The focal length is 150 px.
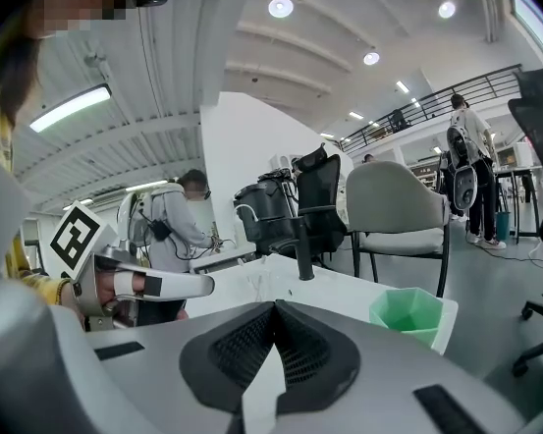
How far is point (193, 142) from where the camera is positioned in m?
2.73

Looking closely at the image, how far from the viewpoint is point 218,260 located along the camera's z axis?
3.194ft

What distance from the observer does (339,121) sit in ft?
18.22

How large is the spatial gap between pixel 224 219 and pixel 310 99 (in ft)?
21.73

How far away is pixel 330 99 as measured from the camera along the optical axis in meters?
5.18

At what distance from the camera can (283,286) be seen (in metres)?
0.40

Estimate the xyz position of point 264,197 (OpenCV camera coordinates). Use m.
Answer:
(-0.067, -0.186, 1.438)

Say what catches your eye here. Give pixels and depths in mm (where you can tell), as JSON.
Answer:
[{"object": "green cup", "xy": [407, 314]}, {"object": "black faucet", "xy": [304, 251], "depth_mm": 383}]

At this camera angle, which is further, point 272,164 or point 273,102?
point 273,102

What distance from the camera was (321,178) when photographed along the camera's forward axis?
3.583 feet

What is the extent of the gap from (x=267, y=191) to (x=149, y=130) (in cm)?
214.9

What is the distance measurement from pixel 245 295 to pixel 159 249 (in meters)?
0.84

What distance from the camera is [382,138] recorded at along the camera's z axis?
3983 mm

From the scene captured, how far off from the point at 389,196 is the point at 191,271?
1.17 m

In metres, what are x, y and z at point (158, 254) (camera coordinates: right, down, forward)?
(-0.782, 0.250, 0.870)

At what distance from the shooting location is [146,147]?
2305 mm

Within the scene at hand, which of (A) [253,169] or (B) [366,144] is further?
(B) [366,144]
